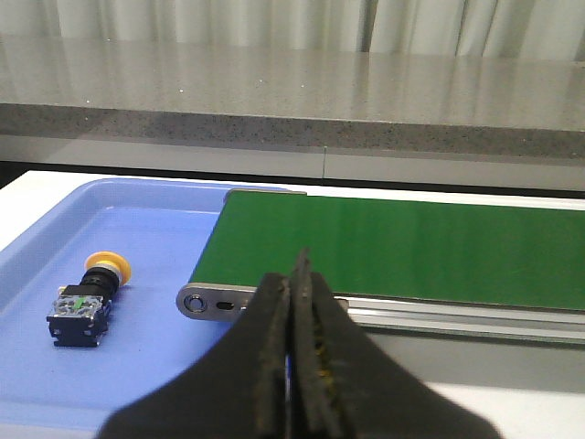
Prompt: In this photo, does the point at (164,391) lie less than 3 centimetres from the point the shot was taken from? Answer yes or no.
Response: no

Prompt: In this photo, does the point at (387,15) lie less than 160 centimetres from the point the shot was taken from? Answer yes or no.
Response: yes

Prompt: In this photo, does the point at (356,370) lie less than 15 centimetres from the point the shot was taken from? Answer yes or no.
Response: yes

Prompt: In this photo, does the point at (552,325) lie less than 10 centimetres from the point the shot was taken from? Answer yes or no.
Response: no

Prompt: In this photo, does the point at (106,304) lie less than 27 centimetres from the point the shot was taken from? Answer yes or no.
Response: no

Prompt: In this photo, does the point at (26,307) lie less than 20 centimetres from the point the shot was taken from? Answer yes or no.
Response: no

